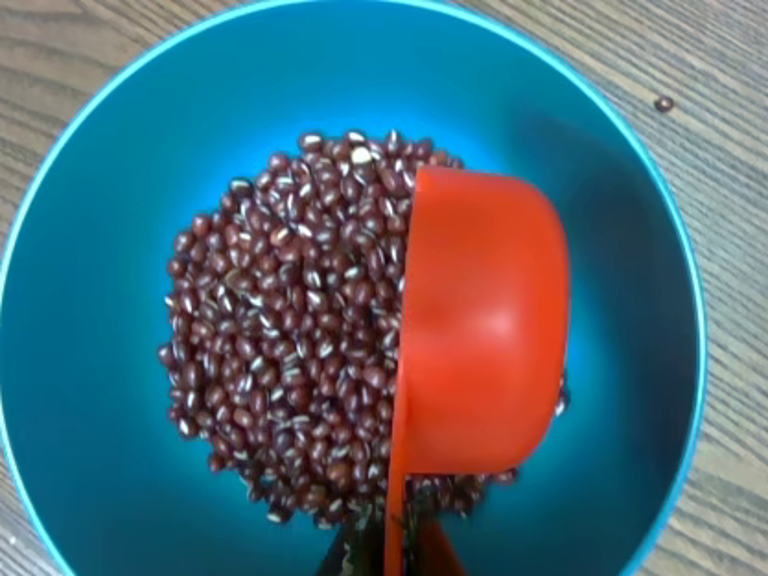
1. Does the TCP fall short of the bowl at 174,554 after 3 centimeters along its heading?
yep
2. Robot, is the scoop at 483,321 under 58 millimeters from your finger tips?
yep
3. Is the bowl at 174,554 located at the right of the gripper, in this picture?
nope
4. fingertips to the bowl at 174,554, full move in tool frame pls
left 6.5 centimeters, down 5.5 centimeters, forward 5.2 centimeters
